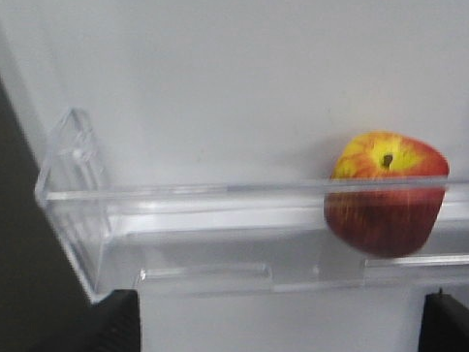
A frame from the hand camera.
> Gripper needs to go left or right to reach the fridge?
Left
> Looking at this photo, what's the depth of the fridge?
Roughly 29.8 centimetres
